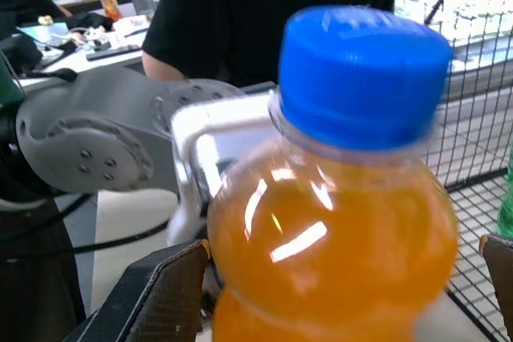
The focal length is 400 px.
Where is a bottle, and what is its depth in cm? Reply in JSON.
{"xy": [333, 230], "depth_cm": 7.3}
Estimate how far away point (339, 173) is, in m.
0.073
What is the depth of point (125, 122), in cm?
19.2
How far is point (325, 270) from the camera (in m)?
0.074
